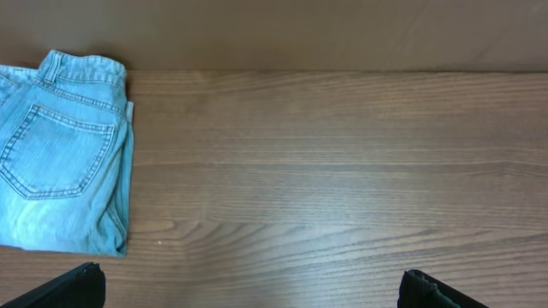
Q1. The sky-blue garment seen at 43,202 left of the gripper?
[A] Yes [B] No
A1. [A]

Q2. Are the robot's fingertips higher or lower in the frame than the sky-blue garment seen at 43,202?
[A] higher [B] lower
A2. [B]

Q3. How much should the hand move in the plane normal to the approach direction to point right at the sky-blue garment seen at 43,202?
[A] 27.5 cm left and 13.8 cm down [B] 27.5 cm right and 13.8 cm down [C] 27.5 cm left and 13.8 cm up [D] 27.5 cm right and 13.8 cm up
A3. [A]

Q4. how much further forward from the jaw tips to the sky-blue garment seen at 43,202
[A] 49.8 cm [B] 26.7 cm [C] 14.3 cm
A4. [B]

